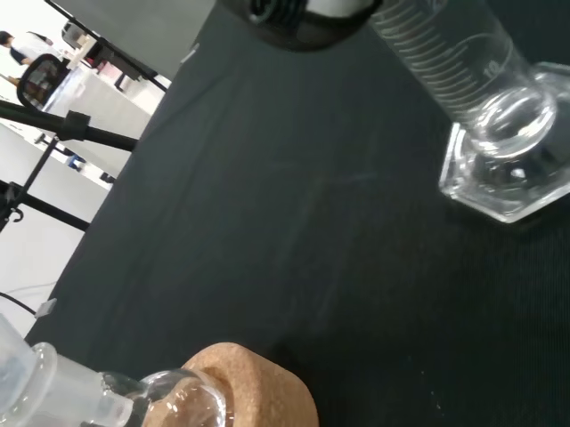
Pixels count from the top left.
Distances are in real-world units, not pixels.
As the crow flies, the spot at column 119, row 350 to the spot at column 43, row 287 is 1.809 m.
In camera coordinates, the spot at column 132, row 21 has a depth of 1.988 m.
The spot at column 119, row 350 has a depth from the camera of 0.375 m.
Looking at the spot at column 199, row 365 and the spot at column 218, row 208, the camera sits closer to the spot at column 199, row 365.
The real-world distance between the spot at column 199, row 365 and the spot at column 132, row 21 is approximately 1.997 m.
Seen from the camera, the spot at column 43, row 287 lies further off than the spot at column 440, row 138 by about 1.769 m.
